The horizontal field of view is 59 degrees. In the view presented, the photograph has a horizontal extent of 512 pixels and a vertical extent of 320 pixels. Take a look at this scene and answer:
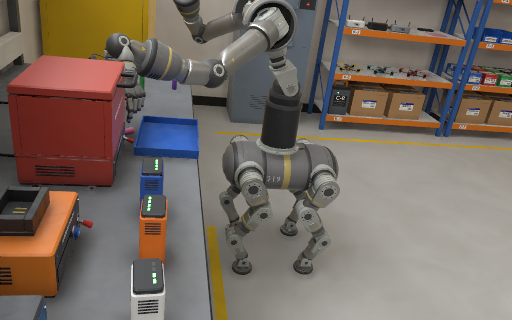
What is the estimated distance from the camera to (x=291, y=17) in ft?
5.465

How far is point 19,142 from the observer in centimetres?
94.1

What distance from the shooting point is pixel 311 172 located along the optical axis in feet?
6.563

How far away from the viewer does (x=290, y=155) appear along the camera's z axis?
2.018 metres

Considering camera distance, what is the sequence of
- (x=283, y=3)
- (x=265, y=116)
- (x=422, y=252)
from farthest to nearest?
(x=422, y=252) → (x=265, y=116) → (x=283, y=3)

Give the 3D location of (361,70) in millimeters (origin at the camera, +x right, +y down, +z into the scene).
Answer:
(951, -807, 4053)

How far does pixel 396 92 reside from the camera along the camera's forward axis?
4.054 meters

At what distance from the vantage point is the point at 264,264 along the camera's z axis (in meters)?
2.198

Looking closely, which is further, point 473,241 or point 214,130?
point 214,130

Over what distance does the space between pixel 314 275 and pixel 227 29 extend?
1.231m

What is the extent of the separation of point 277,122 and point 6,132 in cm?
105.8

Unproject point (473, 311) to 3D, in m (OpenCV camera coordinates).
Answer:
(1.003, 0.699, 2.074)

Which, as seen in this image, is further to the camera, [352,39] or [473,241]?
[352,39]

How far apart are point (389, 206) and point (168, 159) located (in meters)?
2.044

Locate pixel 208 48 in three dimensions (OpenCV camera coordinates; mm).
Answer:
(-426, -1000, 4032)

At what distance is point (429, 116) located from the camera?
4341 millimetres

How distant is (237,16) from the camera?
6.513ft

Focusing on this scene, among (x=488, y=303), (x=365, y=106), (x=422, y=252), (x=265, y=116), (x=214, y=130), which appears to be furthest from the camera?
(x=365, y=106)

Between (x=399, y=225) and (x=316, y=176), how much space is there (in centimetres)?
98.0

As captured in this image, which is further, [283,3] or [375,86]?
[375,86]

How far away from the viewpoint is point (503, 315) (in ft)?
6.808

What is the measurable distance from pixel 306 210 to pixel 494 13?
11.517 feet

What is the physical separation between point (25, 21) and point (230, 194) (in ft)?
4.006
